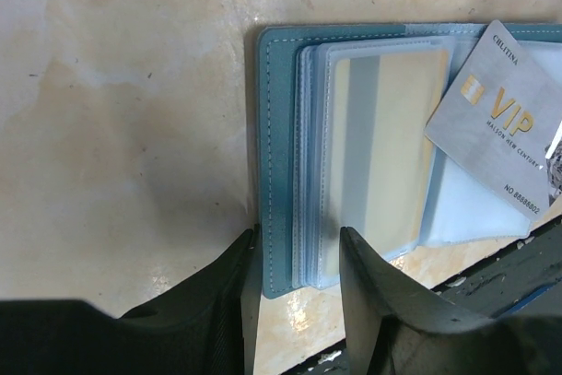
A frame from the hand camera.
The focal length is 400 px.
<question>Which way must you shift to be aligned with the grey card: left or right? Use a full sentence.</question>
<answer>With the gripper as reference, the grey card sits to the right.</answer>
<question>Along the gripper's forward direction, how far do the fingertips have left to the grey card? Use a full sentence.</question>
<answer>Projected onto the approach axis, the distance from the fingertips to the grey card comes to 5.1 cm.</answer>
